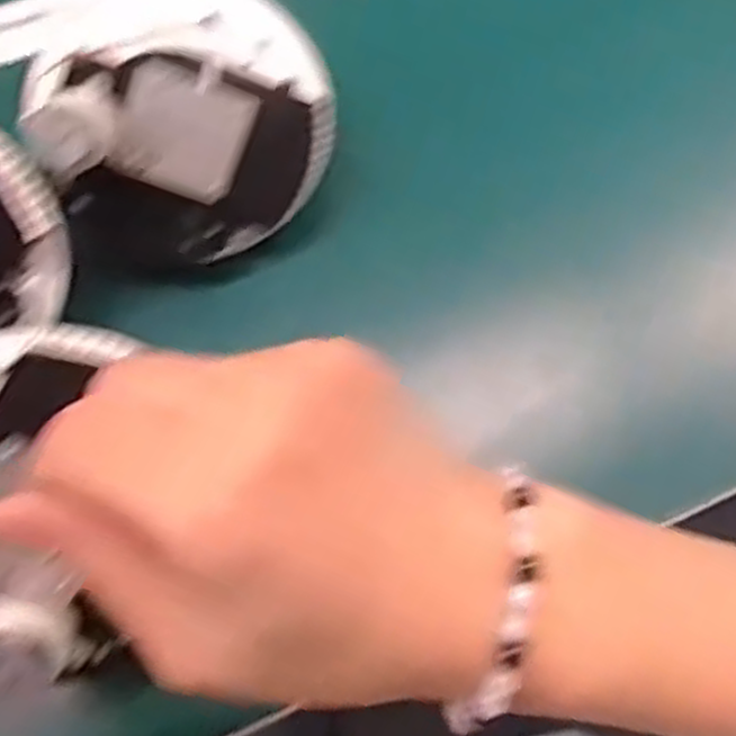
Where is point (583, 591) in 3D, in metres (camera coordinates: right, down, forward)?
(0.050, 0.049, 0.202)

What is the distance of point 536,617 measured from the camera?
7.58 inches

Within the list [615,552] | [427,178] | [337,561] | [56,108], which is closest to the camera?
[337,561]

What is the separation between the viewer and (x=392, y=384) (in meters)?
0.198

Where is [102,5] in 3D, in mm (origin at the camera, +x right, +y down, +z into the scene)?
(-139, -194, 464)

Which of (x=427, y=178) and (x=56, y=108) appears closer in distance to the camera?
(x=56, y=108)

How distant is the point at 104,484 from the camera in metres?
0.177

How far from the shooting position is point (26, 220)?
0.367m

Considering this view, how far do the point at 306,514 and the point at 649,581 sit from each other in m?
0.095

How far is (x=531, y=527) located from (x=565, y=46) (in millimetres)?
367

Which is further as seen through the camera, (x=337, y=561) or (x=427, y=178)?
(x=427, y=178)

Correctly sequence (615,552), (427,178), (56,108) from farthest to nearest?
1. (427,178)
2. (56,108)
3. (615,552)

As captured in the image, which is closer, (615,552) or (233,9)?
(615,552)

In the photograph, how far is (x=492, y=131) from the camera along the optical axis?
0.504 m

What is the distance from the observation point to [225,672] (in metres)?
0.187

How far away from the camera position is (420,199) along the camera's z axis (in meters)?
0.525

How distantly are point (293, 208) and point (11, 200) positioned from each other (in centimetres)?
11.1

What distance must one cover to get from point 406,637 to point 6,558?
0.179 meters

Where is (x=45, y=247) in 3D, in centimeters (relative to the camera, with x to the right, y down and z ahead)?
(-12.8, -5.2, 37.5)

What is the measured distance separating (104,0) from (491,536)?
392mm

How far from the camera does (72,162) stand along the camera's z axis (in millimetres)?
361

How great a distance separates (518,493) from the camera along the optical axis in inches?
8.09

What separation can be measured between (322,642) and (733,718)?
0.111m
